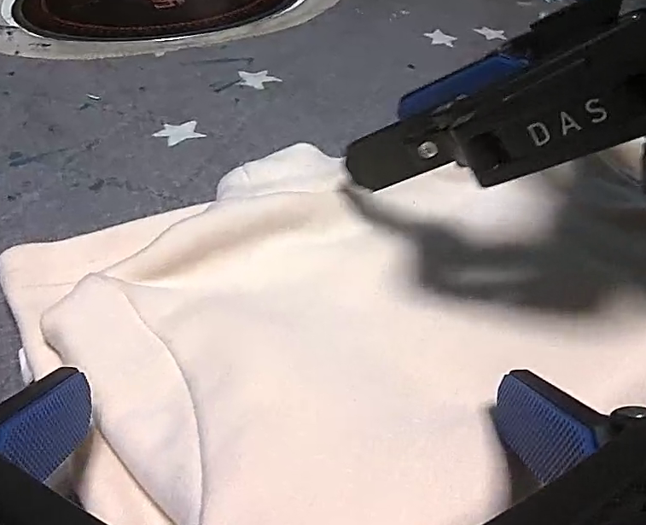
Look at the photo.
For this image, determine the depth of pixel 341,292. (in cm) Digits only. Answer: 20.3
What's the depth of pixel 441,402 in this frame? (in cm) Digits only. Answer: 16.9
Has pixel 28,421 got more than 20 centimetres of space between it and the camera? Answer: no
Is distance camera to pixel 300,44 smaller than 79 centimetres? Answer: yes
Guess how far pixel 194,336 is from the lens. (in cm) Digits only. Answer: 18.0
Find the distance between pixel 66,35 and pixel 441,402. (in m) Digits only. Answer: 0.358
